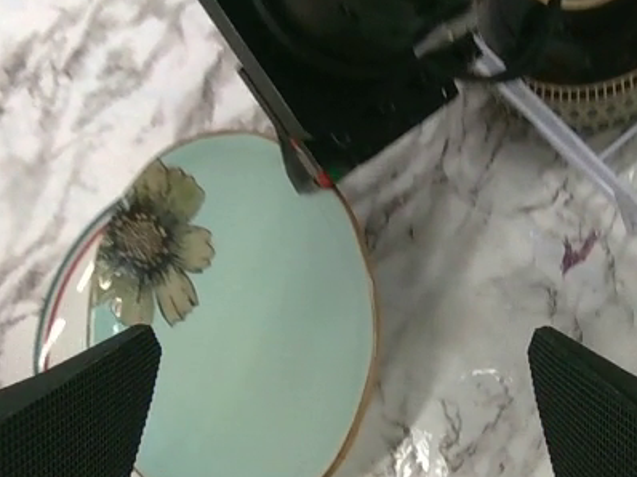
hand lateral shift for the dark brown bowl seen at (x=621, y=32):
Right 0.114 m.
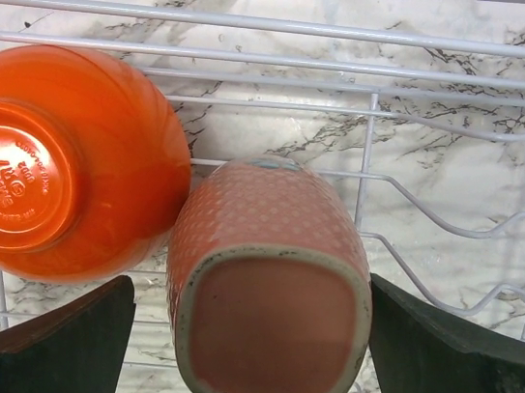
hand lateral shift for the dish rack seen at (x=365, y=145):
Right 0.066 m.
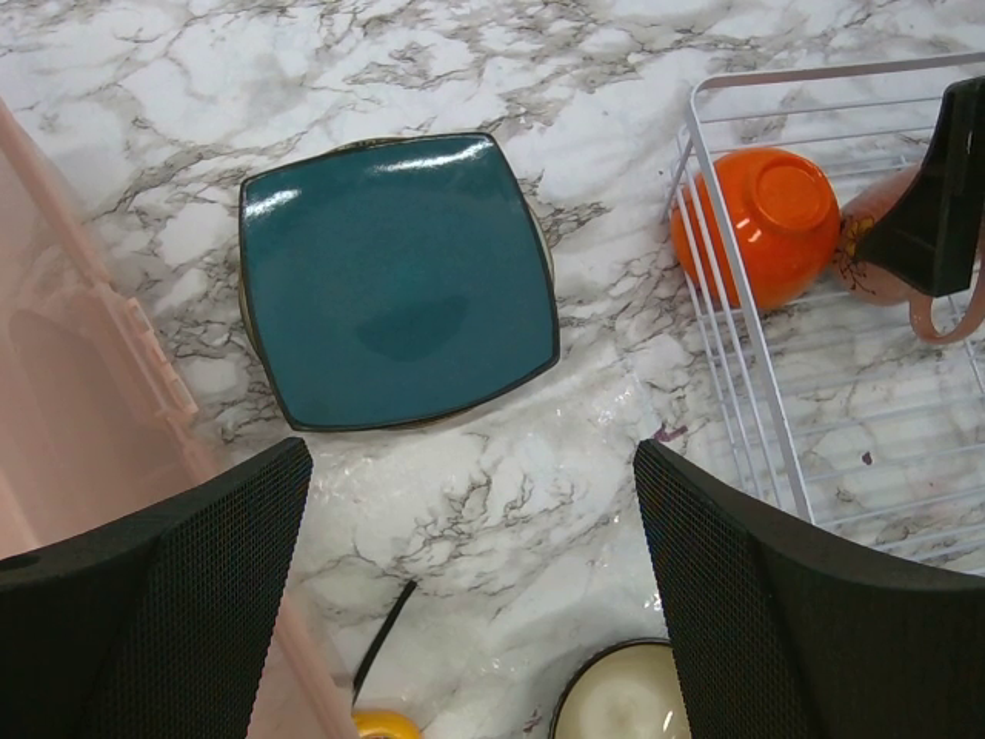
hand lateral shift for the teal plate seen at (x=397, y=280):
Left 0.056 m.
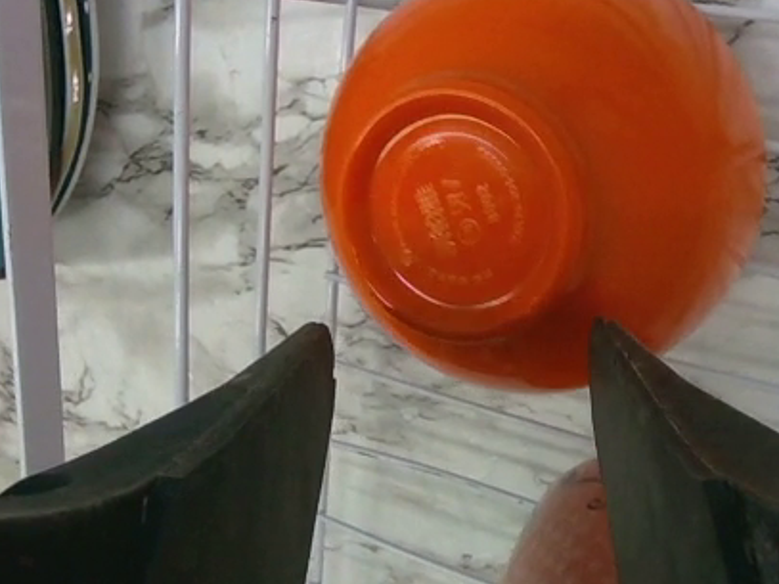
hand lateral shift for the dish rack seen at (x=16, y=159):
Left 0.088 m.
